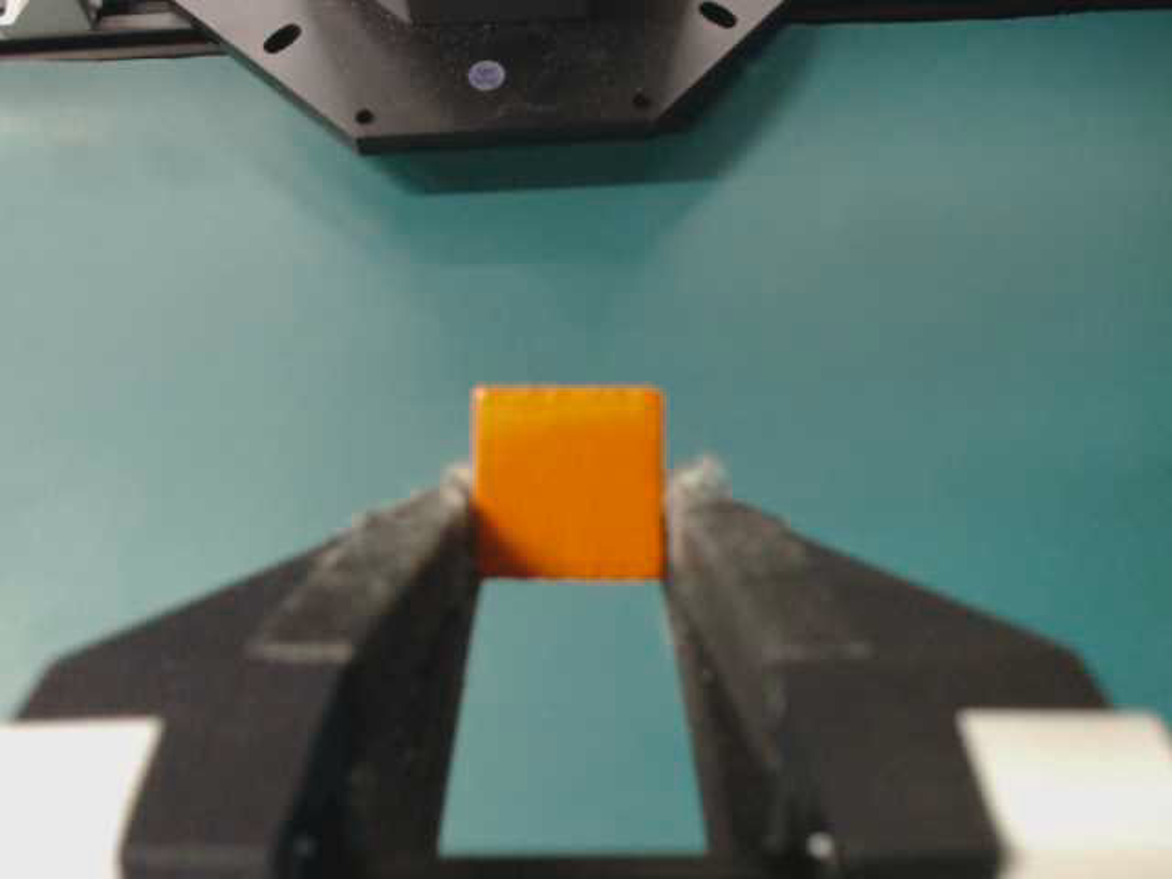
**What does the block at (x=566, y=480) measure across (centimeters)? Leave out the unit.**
2.3

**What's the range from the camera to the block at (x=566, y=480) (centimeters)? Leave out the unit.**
14.3

